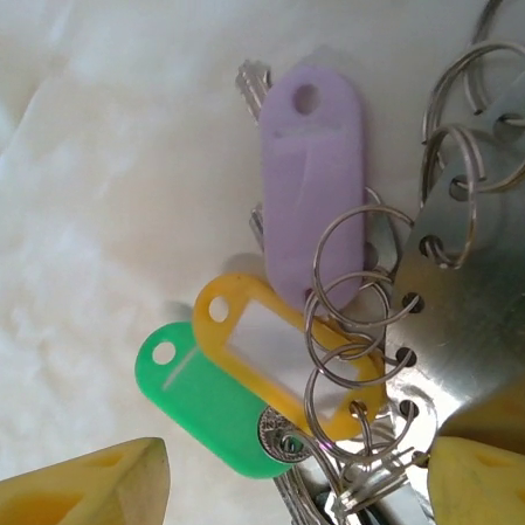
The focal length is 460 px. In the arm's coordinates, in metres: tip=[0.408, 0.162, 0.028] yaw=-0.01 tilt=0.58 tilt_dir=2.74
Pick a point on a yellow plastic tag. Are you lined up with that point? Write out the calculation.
Yellow plastic tag: pixel (248, 332)
Spot straight below the gripper: (321, 438)
Error right in the image: about -0.019 m
Error up in the image: about 0.021 m
Image right, in the arm's axes = (cos(yaw), sin(yaw)) = (cos(-0.01), sin(-0.01)) = (1.000, -0.010)
Image up, in the arm's axes = (-sin(yaw), cos(yaw)) = (0.010, 1.000)
Move = error right * image right + error up * image up = -0.019 * (1.000, -0.010) + 0.021 * (0.010, 1.000) = (-0.019, 0.021) m
Goal = tip + move = (0.408, 0.162) + (-0.019, 0.021) = (0.389, 0.183) m
Distance to move = sqrt((-0.019)^2 + 0.021^2) = 0.028 m
Lined up (within 0.02 m)? 0.028 >= 0.02, so no
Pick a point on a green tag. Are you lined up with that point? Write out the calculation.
Green tag: pixel (205, 400)
Spot straight below the gripper: (321, 438)
Error right in the image: about -0.029 m
Error up in the image: about 0.004 m
Image right, in the arm's axes = (cos(yaw), sin(yaw)) = (cos(-0.01), sin(-0.01)) = (1.000, -0.010)
Image up, in the arm's axes = (-sin(yaw), cos(yaw)) = (0.010, 1.000)
Move = error right * image right + error up * image up = -0.029 * (1.000, -0.010) + 0.004 * (0.010, 1.000) = (-0.029, 0.004) m
Goal = tip + move = (0.408, 0.162) + (-0.029, 0.004) = (0.379, 0.166) m
Distance to move = sqrt((-0.029)^2 + 0.004^2) = 0.029 m
Lined up (within 0.02 m)? 0.029 >= 0.02, so no
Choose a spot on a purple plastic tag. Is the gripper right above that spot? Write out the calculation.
Purple plastic tag: pixel (311, 114)
Spot straight below the gripper: (321, 438)
Error right in the image: about -0.007 m
Error up in the image: about 0.068 m
Image right, in the arm's axes = (cos(yaw), sin(yaw)) = (cos(-0.01), sin(-0.01)) = (1.000, -0.010)
Image up, in the arm's axes = (-sin(yaw), cos(yaw)) = (0.010, 1.000)
Move = error right * image right + error up * image up = -0.007 * (1.000, -0.010) + 0.068 * (0.010, 1.000) = (-0.006, 0.068) m
Goal = tip + move = (0.408, 0.162) + (-0.006, 0.068) = (0.402, 0.230) m
Distance to move = sqrt((-0.006)^2 + 0.068^2) = 0.068 m
Lined up (within 0.02 m)? 0.068 >= 0.02, so no
